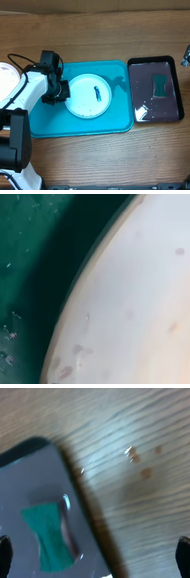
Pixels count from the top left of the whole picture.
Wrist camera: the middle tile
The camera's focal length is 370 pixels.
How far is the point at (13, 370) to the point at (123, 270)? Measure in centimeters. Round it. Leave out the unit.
4

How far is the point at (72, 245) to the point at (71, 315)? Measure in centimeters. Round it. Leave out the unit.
2

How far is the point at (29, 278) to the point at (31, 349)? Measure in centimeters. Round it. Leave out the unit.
2

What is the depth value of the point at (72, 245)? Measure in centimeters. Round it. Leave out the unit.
10

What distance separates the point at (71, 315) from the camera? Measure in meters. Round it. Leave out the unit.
0.11

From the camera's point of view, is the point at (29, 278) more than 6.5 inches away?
No

